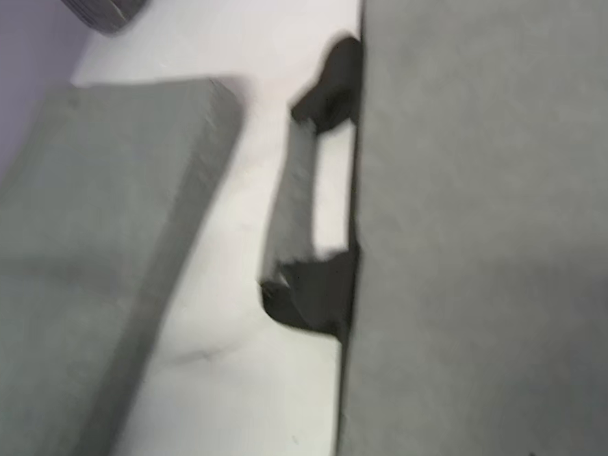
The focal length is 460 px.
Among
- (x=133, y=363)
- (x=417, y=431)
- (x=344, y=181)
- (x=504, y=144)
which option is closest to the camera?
(x=417, y=431)

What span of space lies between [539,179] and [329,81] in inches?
6.52

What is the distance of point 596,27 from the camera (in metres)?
0.211

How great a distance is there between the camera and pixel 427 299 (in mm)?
206

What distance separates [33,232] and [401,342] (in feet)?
1.254

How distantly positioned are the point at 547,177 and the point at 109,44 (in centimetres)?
60.8

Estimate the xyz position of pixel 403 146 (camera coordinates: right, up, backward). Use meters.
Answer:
(0.056, 0.042, -0.251)

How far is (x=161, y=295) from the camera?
1.183ft

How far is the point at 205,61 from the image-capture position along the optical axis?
480mm

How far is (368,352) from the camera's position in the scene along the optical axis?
0.702 ft

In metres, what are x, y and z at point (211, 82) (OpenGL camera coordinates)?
(-0.070, 0.107, -0.384)

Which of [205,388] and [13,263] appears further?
[13,263]

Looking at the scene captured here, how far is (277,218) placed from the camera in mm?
314

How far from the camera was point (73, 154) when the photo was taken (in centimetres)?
47.7

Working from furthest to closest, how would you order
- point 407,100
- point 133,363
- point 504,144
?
point 133,363
point 407,100
point 504,144

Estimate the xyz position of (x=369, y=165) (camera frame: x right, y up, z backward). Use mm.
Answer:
(39, 33, -261)

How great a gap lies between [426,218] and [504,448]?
10.3 cm

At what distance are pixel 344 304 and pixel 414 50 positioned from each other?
150 mm

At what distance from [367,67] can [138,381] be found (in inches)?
10.33

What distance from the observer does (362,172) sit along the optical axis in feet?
0.858

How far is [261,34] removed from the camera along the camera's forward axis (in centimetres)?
43.7

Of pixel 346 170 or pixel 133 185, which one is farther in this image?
pixel 133 185

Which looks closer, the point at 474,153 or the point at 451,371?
the point at 451,371
